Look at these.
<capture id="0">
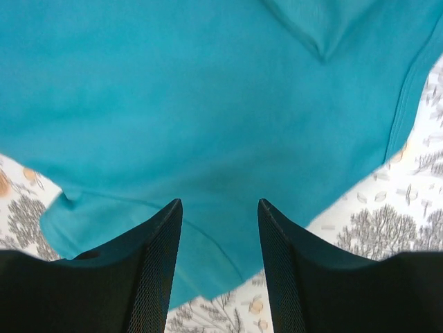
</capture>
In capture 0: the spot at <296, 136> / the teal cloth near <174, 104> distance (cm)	9
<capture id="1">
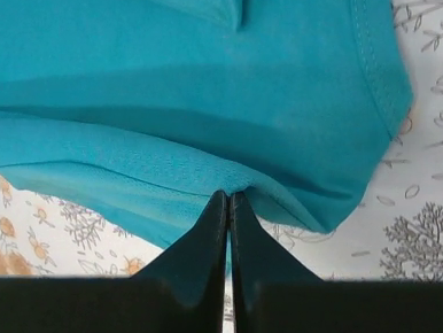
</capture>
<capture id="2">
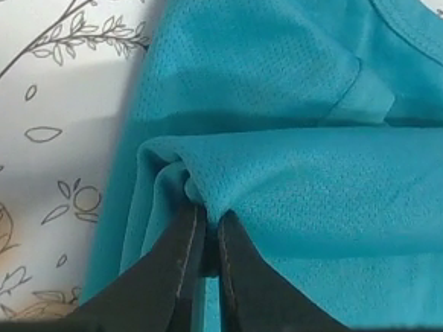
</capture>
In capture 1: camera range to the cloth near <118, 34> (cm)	23
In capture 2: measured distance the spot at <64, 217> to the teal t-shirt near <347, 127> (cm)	9
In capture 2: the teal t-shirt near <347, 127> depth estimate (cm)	20
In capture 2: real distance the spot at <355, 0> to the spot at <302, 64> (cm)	3
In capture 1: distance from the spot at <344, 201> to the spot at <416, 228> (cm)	3
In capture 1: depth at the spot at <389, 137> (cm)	18
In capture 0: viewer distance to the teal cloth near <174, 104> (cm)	20
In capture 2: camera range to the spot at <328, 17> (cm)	18
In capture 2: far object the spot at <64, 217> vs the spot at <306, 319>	spot at <64, 217>
